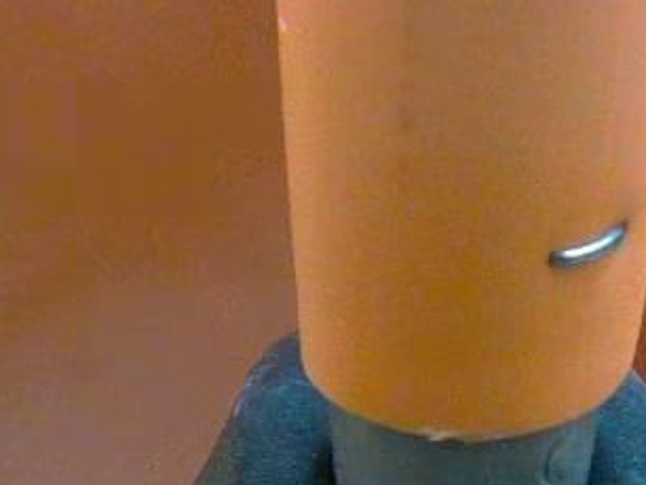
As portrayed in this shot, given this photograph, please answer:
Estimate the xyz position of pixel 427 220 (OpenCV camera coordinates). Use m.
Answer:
(0.007, -0.001, 0.054)

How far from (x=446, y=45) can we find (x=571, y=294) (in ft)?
0.057

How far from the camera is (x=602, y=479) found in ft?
0.213

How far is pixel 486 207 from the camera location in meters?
0.053

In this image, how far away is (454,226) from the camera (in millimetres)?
54

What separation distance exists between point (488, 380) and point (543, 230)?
10 mm

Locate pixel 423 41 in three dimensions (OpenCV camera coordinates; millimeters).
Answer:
(6, -13, 55)

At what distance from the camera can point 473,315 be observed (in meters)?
0.054

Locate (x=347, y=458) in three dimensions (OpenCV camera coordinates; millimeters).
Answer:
(2, 16, 63)

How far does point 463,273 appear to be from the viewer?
5.4cm

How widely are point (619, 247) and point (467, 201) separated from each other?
0.011m

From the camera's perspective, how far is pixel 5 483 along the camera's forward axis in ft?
3.210

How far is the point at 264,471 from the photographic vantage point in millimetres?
65

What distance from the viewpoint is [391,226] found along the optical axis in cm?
5.5

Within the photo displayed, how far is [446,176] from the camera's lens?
5.4 cm
